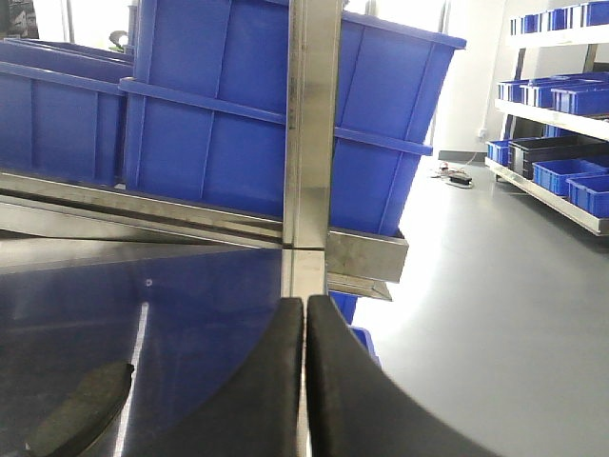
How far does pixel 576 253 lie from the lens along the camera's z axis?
2.96m

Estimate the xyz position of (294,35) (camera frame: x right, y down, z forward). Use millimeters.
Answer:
(-11, -219, 579)

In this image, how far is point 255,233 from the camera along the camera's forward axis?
2.312ft

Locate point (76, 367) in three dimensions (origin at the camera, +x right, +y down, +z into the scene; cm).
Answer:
(-18.6, 12.7, 38.8)

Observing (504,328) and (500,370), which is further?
(504,328)

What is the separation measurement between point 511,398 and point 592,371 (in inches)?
16.49

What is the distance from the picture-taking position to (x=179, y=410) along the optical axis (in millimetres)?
348

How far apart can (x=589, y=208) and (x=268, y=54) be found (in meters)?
2.95

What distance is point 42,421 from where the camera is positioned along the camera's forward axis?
32.3 cm

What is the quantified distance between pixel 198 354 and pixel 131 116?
429 millimetres

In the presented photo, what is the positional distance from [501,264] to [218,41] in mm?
2537

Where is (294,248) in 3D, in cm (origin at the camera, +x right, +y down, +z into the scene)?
(-1.3, 4.9, 66.3)

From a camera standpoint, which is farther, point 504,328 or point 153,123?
point 504,328

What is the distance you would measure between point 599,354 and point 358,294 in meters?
1.73

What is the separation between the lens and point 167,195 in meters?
0.74

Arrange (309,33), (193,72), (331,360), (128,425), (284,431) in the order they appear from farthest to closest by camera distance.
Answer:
(193,72) → (309,33) → (128,425) → (331,360) → (284,431)

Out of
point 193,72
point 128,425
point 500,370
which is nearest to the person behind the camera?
point 128,425

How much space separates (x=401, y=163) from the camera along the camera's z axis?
71.7cm

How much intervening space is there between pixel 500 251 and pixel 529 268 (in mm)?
235

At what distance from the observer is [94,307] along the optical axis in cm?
48.0

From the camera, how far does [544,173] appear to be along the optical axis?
3.52 metres

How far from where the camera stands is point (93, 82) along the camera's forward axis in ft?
2.30

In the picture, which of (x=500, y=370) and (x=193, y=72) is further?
(x=500, y=370)
